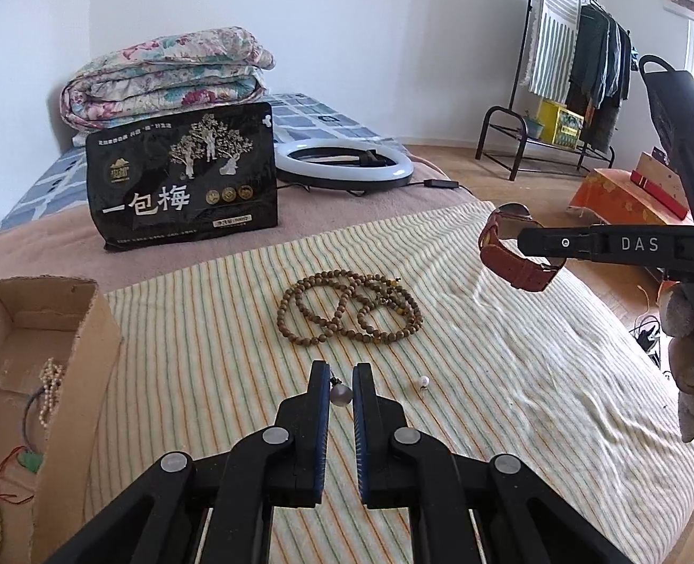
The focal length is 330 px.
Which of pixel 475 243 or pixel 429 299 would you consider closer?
pixel 429 299

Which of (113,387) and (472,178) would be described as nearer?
(113,387)

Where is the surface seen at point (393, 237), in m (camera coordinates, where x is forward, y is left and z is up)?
(0.391, -0.056, 0.054)

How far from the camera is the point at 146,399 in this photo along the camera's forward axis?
19.9cm

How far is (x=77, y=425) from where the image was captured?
5.58 inches

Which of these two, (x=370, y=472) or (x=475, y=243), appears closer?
(x=370, y=472)

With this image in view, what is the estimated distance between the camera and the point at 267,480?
0.064 meters

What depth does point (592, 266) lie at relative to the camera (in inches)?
41.38

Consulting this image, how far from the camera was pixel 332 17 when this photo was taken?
121.0 cm

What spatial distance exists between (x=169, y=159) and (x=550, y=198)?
1.850m

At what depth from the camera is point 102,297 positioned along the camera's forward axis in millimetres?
201

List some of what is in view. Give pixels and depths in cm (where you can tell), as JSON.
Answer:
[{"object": "pearl earring", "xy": [340, 394]}, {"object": "striped bed cover", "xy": [496, 378], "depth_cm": 24.9}]

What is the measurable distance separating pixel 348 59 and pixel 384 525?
1785 millimetres

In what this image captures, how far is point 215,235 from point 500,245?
32.0 centimetres

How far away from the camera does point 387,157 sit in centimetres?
58.9

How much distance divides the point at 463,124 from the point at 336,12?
1114mm

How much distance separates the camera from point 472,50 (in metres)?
1.546

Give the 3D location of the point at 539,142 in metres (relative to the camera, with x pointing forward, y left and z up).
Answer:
(1.617, -1.174, 0.852)
